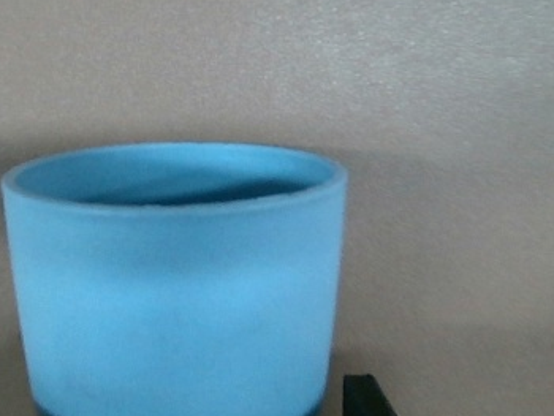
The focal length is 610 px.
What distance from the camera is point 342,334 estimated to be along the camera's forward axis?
181 mm

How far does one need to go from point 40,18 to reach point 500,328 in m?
0.157

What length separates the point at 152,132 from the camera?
169 millimetres

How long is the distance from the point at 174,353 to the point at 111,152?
0.215ft

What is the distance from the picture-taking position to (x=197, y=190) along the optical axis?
168mm

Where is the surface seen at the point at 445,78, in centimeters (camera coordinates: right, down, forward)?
(4.6, -3.6, 17.2)

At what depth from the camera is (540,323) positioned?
0.605 feet

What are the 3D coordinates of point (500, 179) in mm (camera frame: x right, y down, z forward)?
(62, -8, 178)

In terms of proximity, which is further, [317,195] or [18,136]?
[18,136]

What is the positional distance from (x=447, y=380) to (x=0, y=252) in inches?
5.30

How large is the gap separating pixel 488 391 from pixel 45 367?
0.125m

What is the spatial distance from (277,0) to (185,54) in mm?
29

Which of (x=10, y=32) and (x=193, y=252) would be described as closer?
(x=193, y=252)

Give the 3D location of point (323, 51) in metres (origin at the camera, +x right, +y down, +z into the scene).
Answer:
(0.013, -0.043, 0.169)

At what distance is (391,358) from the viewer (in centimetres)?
18.3

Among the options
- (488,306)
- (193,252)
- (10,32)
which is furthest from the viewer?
(488,306)

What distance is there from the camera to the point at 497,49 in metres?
0.172

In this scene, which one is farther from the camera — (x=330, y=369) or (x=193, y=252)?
(x=330, y=369)

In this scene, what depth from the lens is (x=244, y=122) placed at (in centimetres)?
17.0

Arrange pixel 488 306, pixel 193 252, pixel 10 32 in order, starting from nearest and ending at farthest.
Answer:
1. pixel 193 252
2. pixel 10 32
3. pixel 488 306

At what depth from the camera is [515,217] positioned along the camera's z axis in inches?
7.06

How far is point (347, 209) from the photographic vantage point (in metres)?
0.176

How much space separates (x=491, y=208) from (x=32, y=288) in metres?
0.124
